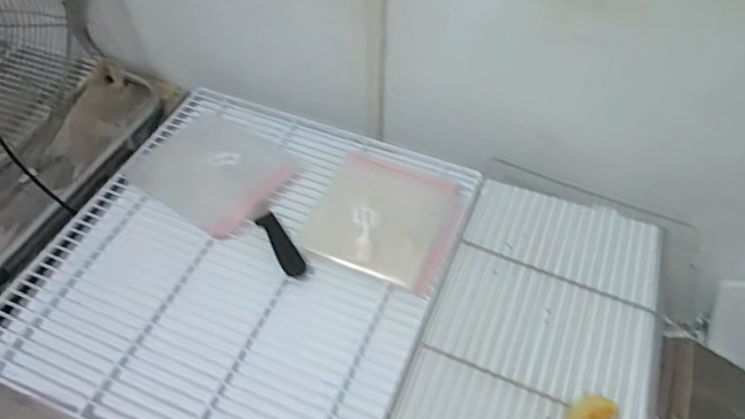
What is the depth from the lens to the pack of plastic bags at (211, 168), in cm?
86.7
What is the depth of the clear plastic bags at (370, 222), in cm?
81.7
